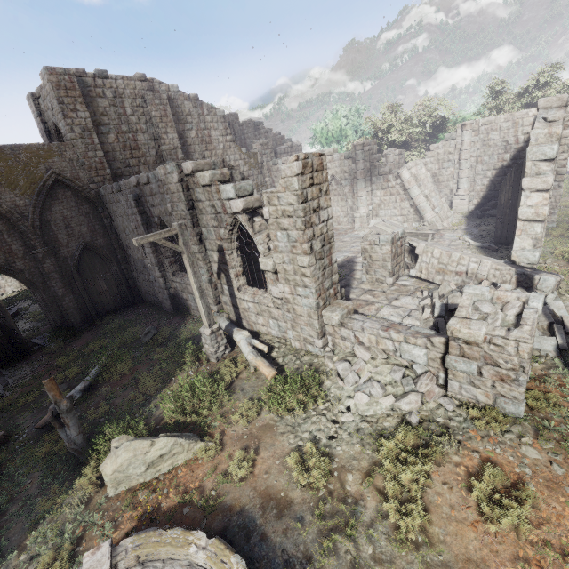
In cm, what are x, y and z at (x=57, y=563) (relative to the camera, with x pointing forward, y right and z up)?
(504, -402, -494)

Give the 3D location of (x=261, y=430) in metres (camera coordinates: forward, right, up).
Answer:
(6.66, -0.53, -3.42)

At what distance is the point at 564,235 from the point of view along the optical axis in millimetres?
13430

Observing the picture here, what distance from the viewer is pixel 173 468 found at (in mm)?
6273

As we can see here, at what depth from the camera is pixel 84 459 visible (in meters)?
6.88

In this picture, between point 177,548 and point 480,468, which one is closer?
point 177,548

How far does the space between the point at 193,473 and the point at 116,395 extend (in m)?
4.87

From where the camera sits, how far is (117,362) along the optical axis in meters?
11.0

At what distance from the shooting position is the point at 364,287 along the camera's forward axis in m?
12.2

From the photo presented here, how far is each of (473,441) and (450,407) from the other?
771mm

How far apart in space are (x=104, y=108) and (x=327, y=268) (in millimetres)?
17489

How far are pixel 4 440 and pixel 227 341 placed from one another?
7023 millimetres

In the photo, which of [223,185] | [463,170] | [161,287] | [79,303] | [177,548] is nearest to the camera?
[177,548]

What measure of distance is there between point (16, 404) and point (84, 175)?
40.0 ft

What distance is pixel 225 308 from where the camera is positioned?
12.3m

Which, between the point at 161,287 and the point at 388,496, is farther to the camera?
the point at 161,287

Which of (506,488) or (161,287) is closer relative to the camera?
(506,488)

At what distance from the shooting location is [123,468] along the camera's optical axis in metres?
5.82

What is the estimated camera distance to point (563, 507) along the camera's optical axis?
4246 millimetres

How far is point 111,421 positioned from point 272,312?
224 inches

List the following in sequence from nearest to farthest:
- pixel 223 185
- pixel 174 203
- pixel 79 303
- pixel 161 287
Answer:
pixel 223 185, pixel 174 203, pixel 161 287, pixel 79 303

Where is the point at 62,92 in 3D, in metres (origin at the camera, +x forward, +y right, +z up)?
(14.94, -11.65, 10.11)

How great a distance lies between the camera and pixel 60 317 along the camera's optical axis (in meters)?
16.1
